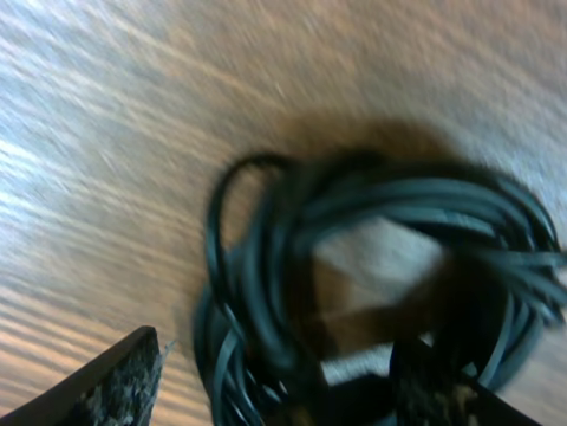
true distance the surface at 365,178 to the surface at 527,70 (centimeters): 4.4
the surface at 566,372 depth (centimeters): 12.8
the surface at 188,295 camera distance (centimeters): 10.5
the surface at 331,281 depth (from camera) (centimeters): 10.4
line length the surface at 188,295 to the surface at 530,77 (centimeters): 10.0
